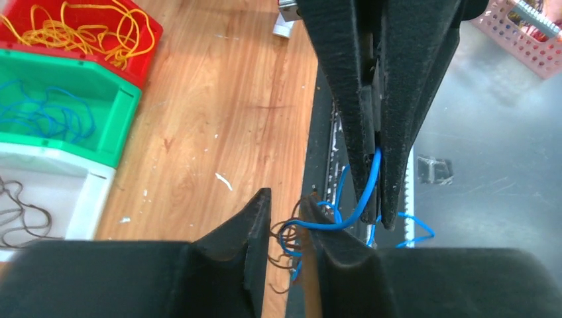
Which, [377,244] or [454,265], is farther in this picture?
[377,244]

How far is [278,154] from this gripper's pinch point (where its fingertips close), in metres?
0.282

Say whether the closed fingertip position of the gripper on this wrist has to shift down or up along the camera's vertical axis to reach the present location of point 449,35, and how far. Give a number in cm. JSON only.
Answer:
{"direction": "up", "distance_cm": 6.4}

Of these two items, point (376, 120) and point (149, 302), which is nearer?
point (149, 302)

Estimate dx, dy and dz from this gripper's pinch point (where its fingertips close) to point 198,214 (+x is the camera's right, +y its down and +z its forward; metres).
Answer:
(-0.118, 0.052, 0.237)

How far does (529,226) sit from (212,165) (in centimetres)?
48.1

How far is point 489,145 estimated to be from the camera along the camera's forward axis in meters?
0.470

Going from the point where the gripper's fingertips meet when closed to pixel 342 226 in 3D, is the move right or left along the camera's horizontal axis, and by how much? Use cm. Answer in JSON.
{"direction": "right", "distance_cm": 2.0}

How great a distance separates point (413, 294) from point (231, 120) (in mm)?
427

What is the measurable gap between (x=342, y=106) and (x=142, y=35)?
0.448 metres

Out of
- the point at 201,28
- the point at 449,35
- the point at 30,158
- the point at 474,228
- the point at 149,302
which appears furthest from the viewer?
the point at 201,28

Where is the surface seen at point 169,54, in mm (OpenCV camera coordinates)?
(-192, -178, 471)

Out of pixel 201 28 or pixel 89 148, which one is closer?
pixel 89 148

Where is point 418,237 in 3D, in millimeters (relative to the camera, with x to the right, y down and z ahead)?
(188, 107, 404)

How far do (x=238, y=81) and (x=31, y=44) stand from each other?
10.87 inches

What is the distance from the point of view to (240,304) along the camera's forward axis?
6.9cm

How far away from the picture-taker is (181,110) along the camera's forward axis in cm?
43.8

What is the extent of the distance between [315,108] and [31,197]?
414 millimetres

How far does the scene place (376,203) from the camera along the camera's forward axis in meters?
0.087

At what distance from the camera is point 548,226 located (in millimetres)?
429

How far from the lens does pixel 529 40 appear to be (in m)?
0.502

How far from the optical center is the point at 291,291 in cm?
36.8

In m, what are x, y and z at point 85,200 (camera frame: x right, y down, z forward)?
(-0.239, 0.046, 0.337)

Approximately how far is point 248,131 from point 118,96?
184 mm

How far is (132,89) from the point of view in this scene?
398 millimetres

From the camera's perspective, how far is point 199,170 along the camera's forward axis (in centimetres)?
40.8

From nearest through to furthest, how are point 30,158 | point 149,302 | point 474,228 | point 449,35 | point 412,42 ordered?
point 149,302 < point 412,42 < point 449,35 < point 30,158 < point 474,228
